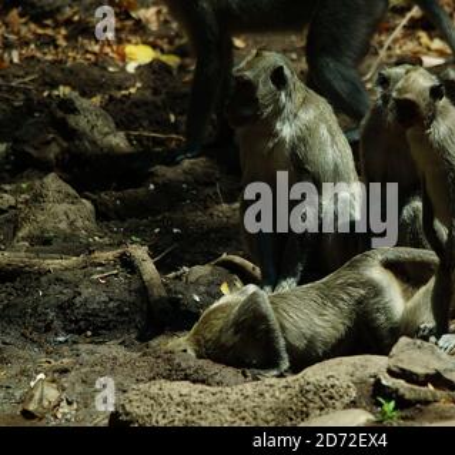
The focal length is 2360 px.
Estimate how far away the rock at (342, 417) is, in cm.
1092.3
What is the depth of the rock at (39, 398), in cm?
1289.5
